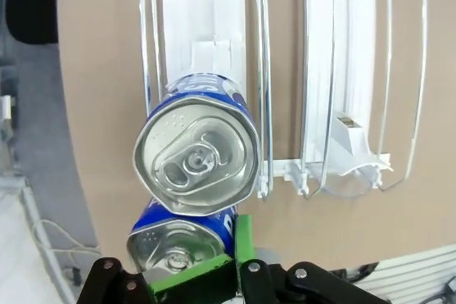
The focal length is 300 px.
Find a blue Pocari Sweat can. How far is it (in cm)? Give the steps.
Location: (196, 152)
Opposite edges: (135, 170), (253, 123)
Span in the image = √((253 - 135)² + (170 - 123)²) = 127 px
Real span ≈ 5.1 cm
Depth = focal length × real span / span in the image = 300 × 5.1 / 127 = 12.0 cm
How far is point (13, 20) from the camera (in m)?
0.617
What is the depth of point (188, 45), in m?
0.228
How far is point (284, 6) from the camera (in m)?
0.221
